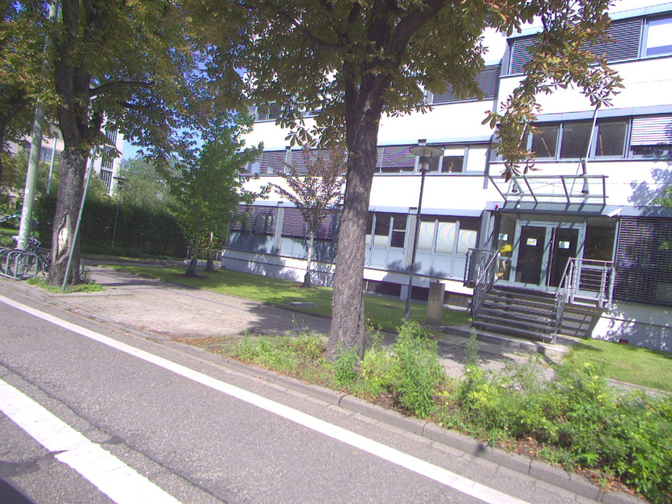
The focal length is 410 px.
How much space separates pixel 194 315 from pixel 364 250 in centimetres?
486

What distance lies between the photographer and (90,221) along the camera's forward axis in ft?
80.1

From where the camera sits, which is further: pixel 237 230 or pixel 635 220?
pixel 237 230

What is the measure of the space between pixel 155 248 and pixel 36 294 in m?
19.1

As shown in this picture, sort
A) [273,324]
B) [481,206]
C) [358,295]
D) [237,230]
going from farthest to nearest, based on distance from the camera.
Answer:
1. [237,230]
2. [481,206]
3. [273,324]
4. [358,295]

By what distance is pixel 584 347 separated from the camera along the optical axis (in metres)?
9.80

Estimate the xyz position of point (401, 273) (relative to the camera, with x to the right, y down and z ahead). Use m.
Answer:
(2.99, 0.93, 18.66)

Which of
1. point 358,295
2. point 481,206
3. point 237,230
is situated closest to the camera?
point 358,295

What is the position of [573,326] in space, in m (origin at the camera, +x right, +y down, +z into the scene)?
(7.76, 2.33, 13.06)

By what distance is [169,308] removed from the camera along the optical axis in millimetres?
9493

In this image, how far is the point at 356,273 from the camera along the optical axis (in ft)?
18.6

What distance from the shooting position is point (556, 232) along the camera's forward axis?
13.6m

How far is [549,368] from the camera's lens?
762 cm

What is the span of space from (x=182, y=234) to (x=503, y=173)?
27.2m

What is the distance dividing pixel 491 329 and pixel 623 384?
4372 mm

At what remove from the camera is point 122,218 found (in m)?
25.8

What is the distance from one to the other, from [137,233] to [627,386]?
1045 inches

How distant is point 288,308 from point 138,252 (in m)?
18.3

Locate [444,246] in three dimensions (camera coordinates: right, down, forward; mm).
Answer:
(4697, -235, 17737)

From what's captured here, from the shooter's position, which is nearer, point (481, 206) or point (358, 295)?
point (358, 295)

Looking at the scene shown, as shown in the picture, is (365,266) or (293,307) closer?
(365,266)

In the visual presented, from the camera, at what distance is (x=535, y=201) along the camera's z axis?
46.0 ft

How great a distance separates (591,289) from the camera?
1295 centimetres
